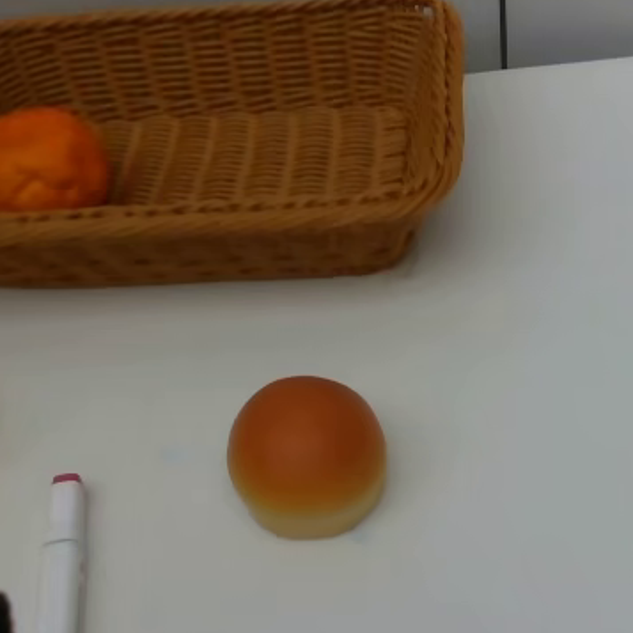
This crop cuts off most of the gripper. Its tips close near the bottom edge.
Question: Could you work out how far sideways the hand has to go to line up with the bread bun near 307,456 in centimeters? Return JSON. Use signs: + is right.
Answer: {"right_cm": -2.7}

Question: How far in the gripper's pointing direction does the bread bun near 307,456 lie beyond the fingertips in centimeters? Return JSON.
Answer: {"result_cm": 26.4}

